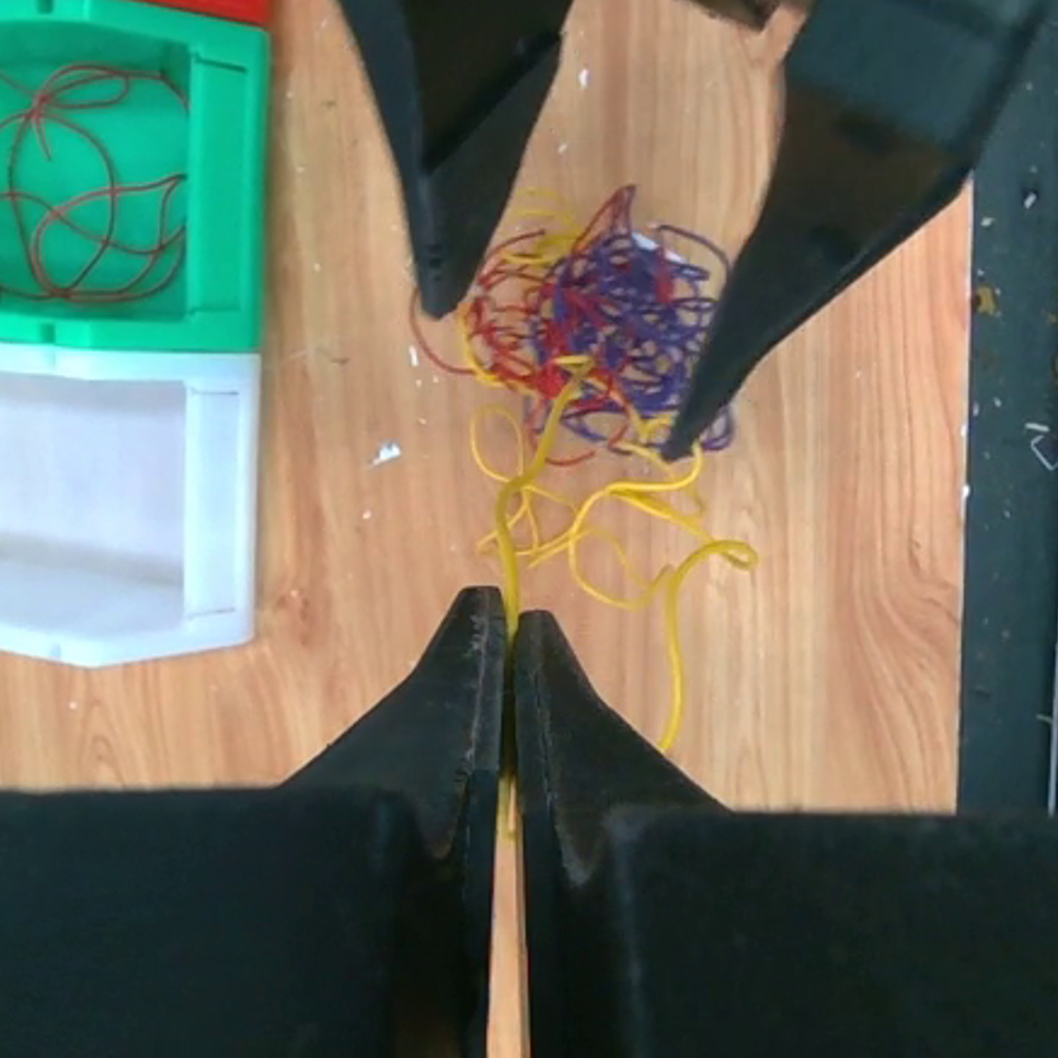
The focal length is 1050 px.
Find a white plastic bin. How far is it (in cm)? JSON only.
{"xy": [23, 475], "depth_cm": 48.1}
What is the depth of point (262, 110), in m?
0.393
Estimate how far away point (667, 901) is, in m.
0.033
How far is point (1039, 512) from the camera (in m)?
0.392
